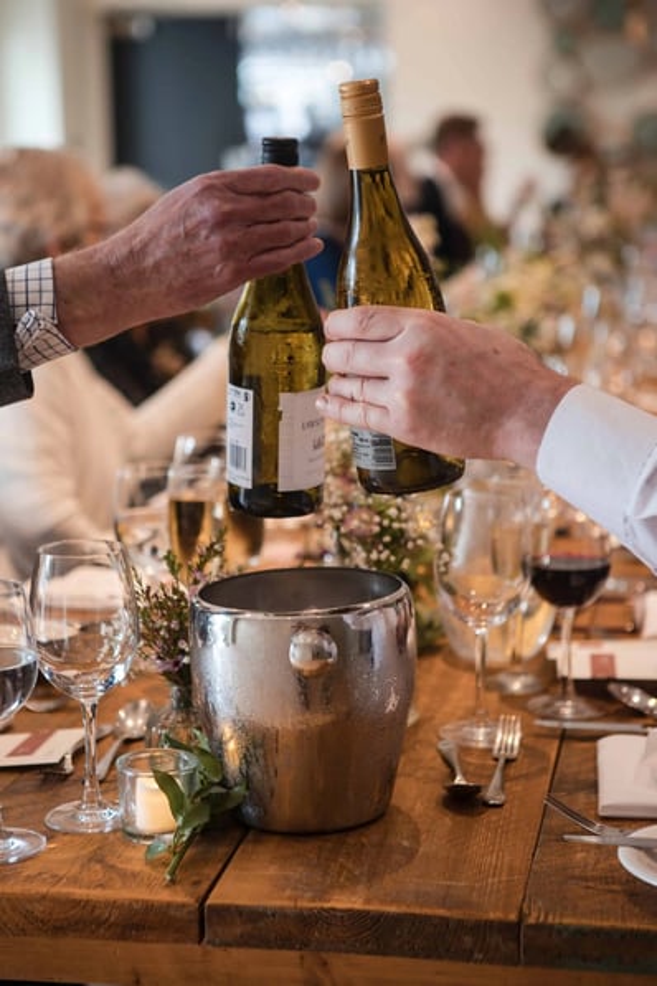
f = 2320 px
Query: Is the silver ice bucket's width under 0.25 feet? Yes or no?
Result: No
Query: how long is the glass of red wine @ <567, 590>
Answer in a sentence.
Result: The estimate for the length of the glass of red wine @ <567, 590> is 0.6 feet.
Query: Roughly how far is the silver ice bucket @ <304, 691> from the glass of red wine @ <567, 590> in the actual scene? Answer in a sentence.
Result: Measured in 3D, the distance from the silver ice bucket @ <304, 691> to the glass of red wine @ <567, 590> is 1.3 feet.
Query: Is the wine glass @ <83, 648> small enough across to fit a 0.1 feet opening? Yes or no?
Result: No
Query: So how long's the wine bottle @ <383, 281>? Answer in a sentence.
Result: The actual length of the wine bottle @ <383, 281> is close to 1.1 feet.
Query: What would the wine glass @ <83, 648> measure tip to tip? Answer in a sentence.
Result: End to end, the wine glass @ <83, 648> spans about 0.7 feet.
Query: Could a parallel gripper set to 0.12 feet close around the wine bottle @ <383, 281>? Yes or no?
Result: No
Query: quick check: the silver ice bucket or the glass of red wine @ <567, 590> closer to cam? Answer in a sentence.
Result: For the silver ice bucket versus the glass of red wine @ <567, 590>, closer to the camera is the silver ice bucket.
